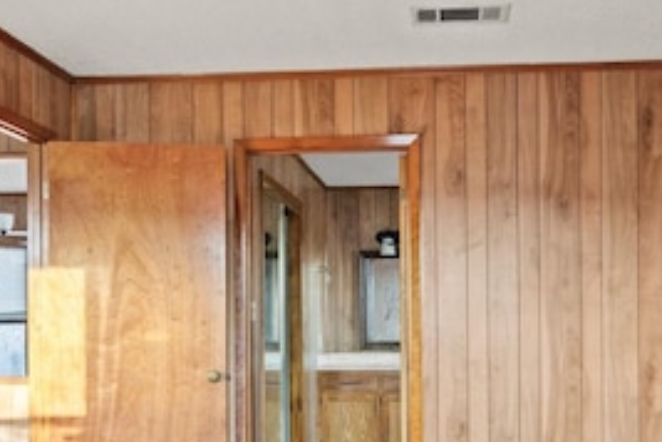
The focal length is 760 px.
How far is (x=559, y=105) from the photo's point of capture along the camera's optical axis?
3814 millimetres

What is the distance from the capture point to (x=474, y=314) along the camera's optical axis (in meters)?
3.76

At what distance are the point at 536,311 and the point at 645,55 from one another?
1359 mm

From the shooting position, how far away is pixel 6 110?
357cm

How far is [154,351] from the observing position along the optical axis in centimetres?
373

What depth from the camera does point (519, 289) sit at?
3731 millimetres

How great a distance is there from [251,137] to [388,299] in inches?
129

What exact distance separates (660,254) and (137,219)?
2586 mm

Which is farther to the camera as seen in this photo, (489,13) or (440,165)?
(440,165)

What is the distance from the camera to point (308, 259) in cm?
630

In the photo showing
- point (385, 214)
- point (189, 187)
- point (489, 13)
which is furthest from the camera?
point (385, 214)

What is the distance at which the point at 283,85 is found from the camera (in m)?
4.05

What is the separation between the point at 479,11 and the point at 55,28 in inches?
72.1

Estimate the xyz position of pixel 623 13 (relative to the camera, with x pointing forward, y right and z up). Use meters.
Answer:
(3.21, 1.24, 0.86)

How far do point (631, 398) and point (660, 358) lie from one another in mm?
249

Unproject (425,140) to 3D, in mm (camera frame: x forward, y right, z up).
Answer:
(3911, 494, 397)

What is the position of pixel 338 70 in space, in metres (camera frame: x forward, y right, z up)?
(3.99, 0.06, 0.74)

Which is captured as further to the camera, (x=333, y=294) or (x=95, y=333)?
(x=333, y=294)

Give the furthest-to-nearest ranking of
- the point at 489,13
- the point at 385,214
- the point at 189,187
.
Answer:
the point at 385,214 > the point at 189,187 > the point at 489,13

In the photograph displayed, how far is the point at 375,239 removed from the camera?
22.9ft

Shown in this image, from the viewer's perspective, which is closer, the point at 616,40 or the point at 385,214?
the point at 616,40

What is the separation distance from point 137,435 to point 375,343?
3593 millimetres

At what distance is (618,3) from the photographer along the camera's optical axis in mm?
3118
